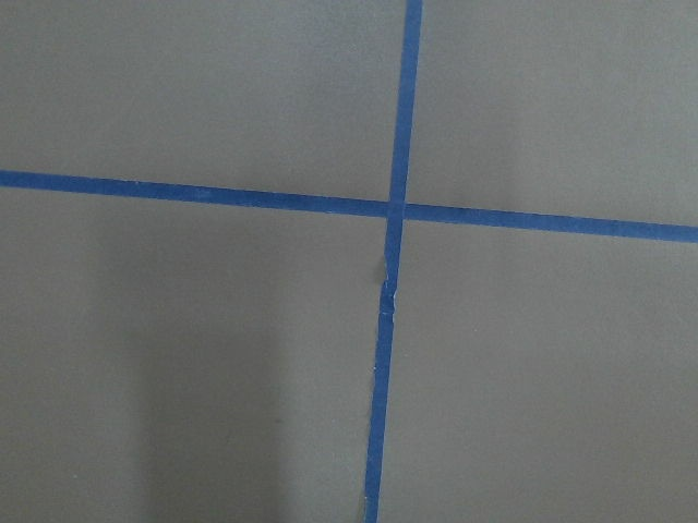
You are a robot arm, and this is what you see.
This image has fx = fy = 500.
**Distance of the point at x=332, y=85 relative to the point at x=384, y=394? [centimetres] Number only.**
19.7

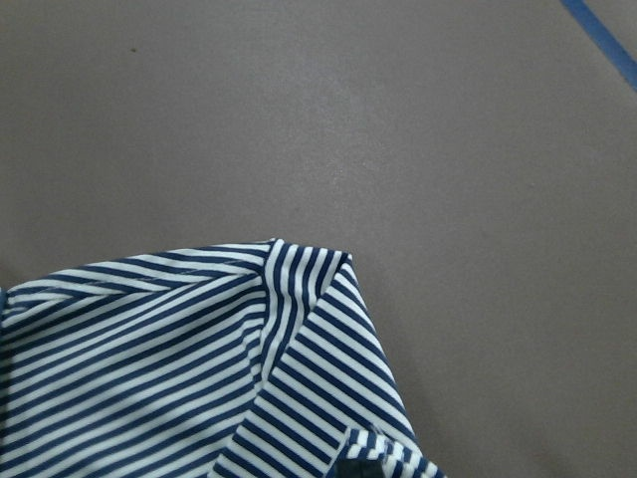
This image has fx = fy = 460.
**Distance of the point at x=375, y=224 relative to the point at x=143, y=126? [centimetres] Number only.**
12.6

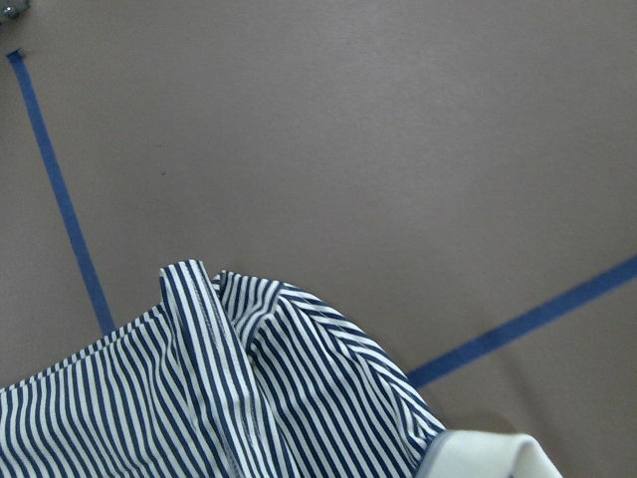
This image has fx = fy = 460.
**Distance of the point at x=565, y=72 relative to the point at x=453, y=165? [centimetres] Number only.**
8.7

